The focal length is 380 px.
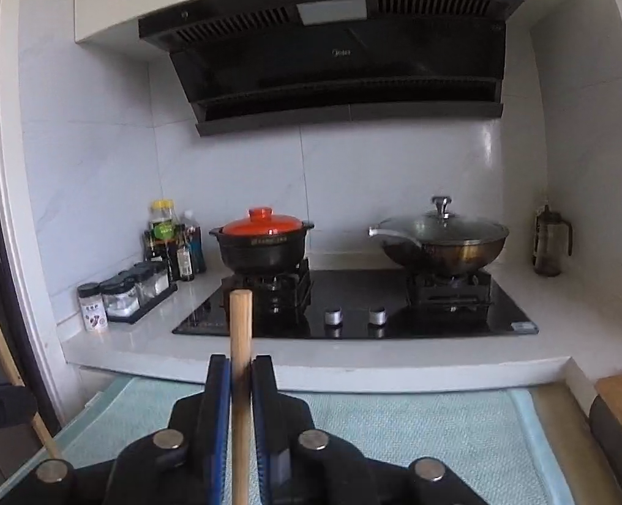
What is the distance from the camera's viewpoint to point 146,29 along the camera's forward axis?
0.690 meters

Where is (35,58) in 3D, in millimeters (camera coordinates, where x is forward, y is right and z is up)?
(579, -577, 443)

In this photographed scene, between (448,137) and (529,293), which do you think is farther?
(448,137)

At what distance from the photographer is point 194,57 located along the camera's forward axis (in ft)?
2.795

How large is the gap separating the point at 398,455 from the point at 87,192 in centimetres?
86.4

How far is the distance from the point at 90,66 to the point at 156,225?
50.6 centimetres

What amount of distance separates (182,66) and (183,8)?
216 mm

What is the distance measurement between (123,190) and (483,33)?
1056 mm

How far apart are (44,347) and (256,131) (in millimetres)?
832

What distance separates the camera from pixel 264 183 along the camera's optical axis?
3.685 ft

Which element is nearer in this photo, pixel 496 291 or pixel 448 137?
pixel 496 291

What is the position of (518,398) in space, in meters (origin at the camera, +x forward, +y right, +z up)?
(0.526, 0.357, -0.232)

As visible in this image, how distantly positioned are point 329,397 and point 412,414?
0.144 meters

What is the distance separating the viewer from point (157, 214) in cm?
109.2

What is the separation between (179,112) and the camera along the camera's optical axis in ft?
3.601

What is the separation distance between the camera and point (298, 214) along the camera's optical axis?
1133 mm

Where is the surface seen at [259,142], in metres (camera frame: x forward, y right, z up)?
(1.095, -0.146, 0.333)

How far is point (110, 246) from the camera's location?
88.6 cm

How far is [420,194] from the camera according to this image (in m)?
1.073

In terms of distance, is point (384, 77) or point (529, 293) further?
point (384, 77)

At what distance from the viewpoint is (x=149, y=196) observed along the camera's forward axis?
42.77 inches
